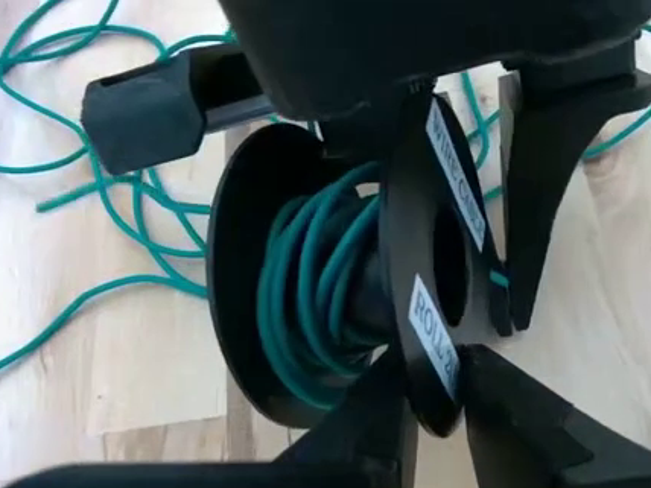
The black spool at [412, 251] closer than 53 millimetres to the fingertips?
Yes
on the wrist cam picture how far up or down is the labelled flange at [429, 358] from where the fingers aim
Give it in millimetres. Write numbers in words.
Up: ten millimetres
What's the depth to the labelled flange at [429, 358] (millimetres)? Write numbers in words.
Ninety millimetres
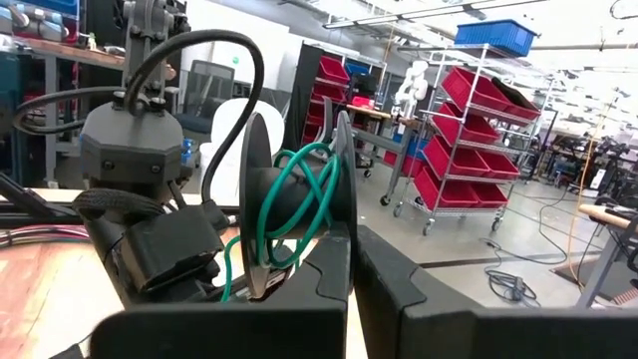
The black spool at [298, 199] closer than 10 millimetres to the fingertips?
No
